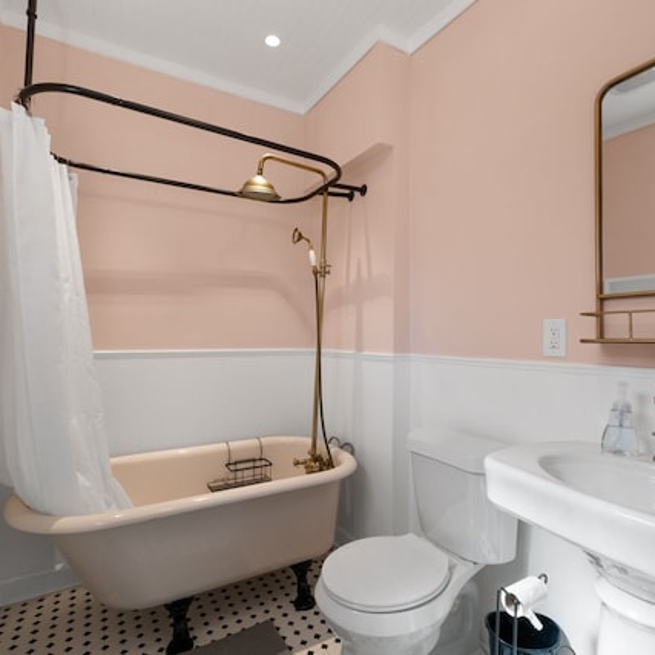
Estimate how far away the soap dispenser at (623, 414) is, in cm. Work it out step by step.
Opposite edges: (620, 382), (637, 455)
Physical size: about 20.5 cm
Size in the image = sqrt((637 - 620)^2 + (455 - 382)^2) = 75 px
Focal length: about 410 px
Depth = focal length * physical size / size in the image = 410 * 20.5 / 75 = 112.1 cm
